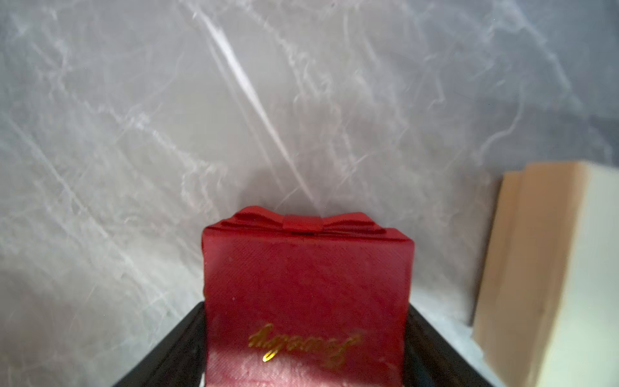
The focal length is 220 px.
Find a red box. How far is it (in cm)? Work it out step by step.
Location: (308, 280)
Edges: (204, 296), (408, 296)
Apparent span = 408 − 204 = 204 px
Actual span ≈ 7.9 cm
Depth = focal length × actual span ÷ apparent span = 220 × 7.9 ÷ 204 = 8.5 cm
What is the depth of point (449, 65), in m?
0.11
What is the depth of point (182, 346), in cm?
7.1
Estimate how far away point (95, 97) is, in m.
0.12
